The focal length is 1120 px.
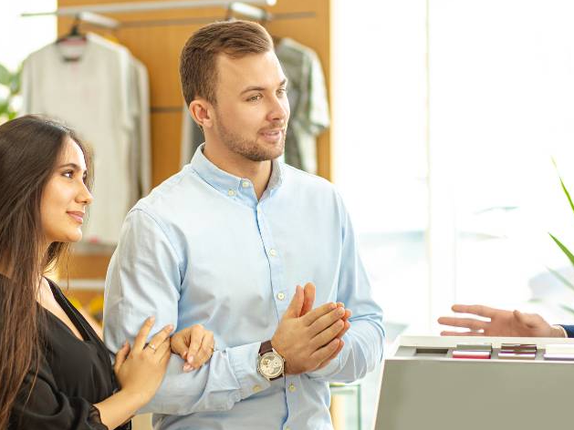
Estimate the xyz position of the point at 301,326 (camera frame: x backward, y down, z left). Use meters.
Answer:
(-1.90, 0.19, -0.02)

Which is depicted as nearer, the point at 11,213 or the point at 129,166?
the point at 11,213

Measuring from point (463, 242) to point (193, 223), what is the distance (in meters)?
3.08

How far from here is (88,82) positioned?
508 centimetres

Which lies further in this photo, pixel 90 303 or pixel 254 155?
pixel 90 303

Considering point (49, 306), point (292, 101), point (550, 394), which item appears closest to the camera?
point (550, 394)

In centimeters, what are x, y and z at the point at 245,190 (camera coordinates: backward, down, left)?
(-215, -5, 8)

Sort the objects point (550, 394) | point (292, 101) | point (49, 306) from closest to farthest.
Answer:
1. point (550, 394)
2. point (49, 306)
3. point (292, 101)

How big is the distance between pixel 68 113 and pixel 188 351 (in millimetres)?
3366

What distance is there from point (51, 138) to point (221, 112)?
1.03ft

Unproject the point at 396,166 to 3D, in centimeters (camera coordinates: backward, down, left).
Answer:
(-529, -23, -51)

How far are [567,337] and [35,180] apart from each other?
1.02 metres

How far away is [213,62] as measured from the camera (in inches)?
83.4

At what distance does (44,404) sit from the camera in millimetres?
1872

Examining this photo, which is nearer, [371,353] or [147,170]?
[371,353]

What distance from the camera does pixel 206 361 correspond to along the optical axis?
1981 millimetres

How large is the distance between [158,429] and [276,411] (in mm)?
232

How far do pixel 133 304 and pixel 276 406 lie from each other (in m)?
0.33

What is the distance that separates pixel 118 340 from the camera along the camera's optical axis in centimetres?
204

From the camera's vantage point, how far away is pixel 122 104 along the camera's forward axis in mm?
5007

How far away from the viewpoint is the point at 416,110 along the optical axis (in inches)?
204

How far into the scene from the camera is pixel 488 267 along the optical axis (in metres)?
4.98

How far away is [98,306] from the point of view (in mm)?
4820
